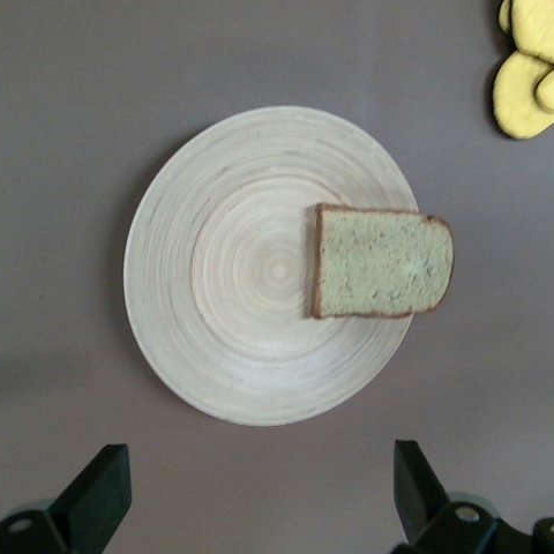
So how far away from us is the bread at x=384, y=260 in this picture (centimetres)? 45.2 centimetres
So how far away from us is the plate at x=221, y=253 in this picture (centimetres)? 42.5 centimetres
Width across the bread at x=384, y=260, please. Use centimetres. 14.1 centimetres
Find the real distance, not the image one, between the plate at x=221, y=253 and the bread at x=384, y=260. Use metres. 0.163 metres
